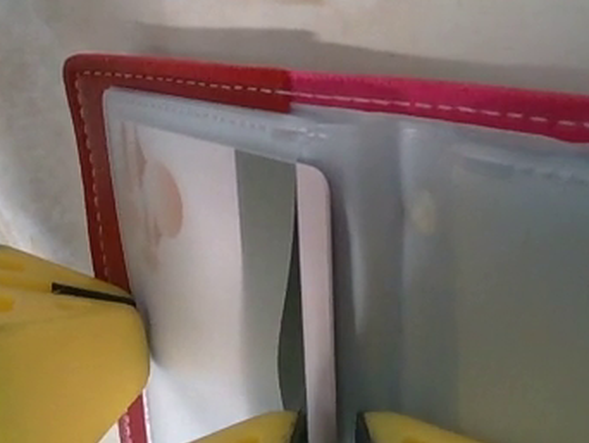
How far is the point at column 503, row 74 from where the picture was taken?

7.3 cm

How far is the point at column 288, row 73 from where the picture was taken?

9.2 cm

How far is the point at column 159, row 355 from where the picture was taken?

12.9 cm

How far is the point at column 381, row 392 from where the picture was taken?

8.8 cm

